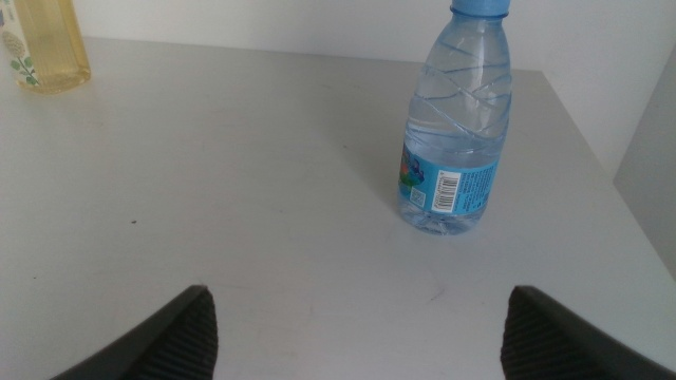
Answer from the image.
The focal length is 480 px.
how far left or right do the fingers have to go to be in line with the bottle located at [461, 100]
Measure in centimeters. I'd say 6.5cm to the right.
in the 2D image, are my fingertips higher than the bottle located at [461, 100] No.
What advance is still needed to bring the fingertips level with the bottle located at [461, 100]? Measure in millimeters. 179mm from the fingertips.
